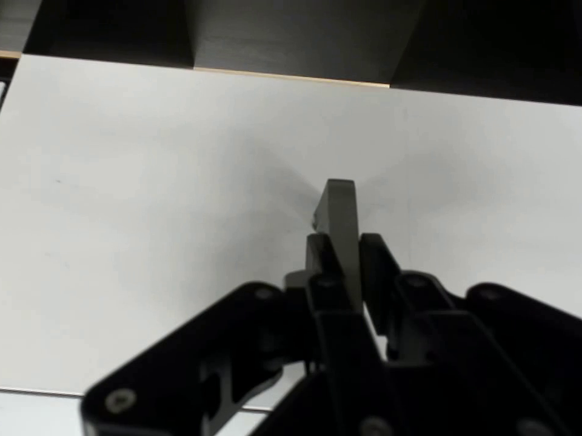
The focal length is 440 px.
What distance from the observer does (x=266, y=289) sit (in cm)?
12.0

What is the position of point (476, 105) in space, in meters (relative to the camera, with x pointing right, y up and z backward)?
(0.102, 0.062, -0.252)

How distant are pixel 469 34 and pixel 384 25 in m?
0.199

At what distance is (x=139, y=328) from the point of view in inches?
7.28

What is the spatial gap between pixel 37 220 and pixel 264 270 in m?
0.109

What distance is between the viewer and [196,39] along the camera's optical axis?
696mm

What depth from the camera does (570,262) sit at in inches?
8.59

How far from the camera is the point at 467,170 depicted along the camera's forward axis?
23.5 cm

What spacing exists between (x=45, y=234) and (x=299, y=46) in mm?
590

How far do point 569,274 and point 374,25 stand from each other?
542 mm

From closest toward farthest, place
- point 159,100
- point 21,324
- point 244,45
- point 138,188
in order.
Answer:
1. point 21,324
2. point 138,188
3. point 159,100
4. point 244,45

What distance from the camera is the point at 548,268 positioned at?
21.6 cm

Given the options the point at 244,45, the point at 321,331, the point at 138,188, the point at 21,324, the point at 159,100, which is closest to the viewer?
the point at 321,331

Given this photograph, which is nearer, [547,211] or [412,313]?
[412,313]

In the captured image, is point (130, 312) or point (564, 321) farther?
point (130, 312)

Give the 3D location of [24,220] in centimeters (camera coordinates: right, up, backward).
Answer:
(-12.4, -0.1, -20.0)

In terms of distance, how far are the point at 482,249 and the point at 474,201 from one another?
0.025m

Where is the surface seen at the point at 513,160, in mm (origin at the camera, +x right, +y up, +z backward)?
(115, 30, -239)

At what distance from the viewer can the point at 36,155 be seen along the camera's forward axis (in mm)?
215

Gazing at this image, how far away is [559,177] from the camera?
0.779 feet

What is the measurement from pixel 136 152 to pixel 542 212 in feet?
0.673

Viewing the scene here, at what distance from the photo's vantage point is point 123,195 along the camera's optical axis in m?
0.210

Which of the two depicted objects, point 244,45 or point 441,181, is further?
point 244,45
